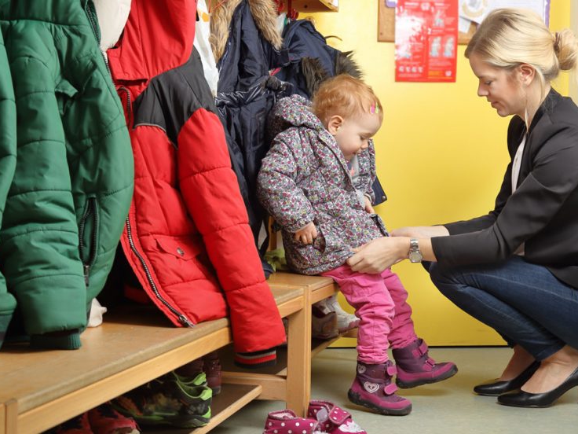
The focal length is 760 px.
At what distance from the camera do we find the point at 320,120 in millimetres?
2342

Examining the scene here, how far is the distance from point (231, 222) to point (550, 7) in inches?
85.4

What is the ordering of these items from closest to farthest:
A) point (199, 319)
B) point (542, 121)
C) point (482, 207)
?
point (199, 319) < point (542, 121) < point (482, 207)

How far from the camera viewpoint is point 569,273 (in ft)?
7.22

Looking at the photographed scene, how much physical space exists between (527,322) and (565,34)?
88 centimetres

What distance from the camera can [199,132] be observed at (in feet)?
5.22

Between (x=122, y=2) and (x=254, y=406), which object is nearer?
(x=122, y=2)

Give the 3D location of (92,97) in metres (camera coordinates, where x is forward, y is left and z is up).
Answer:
(1.34, 0.34, 0.21)

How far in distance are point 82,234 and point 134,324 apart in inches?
11.1

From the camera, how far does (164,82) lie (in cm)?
161

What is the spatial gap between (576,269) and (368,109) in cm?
79

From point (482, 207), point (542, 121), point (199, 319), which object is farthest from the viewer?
point (482, 207)

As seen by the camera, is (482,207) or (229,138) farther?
(482,207)

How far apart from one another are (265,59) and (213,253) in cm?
119

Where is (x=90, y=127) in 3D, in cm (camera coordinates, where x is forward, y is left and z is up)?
(134, 35, 16)

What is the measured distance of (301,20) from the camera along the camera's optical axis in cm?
279

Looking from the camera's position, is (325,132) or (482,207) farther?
(482,207)

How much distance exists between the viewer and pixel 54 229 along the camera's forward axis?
120cm

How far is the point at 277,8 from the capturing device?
9.10 ft

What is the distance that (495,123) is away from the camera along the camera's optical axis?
3.15 meters

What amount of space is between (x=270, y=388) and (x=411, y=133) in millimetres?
1481

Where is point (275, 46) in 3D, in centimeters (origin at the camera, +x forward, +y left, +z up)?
(258, 5, 58)

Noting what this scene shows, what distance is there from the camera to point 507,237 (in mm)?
2160
